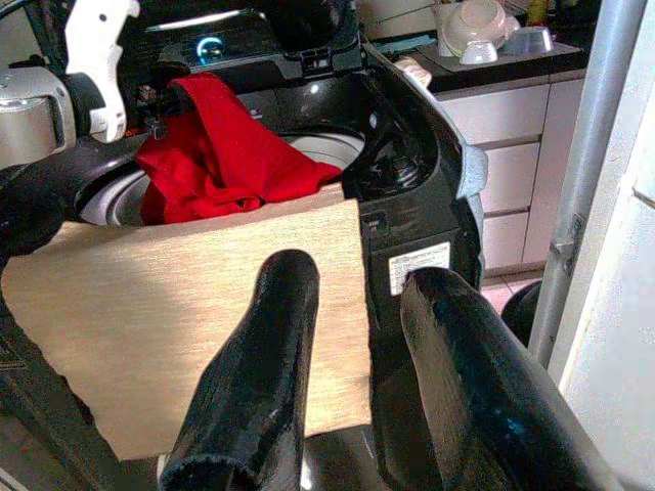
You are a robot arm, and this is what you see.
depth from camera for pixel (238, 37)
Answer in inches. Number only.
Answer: 25.0
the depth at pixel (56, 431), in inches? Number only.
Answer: 19.5
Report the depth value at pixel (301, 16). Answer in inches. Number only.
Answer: 24.7
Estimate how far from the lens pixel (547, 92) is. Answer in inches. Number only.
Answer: 38.2
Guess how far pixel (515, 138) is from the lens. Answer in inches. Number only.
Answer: 40.5
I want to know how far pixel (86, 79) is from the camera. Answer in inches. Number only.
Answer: 12.4
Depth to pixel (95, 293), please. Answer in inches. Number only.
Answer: 15.2
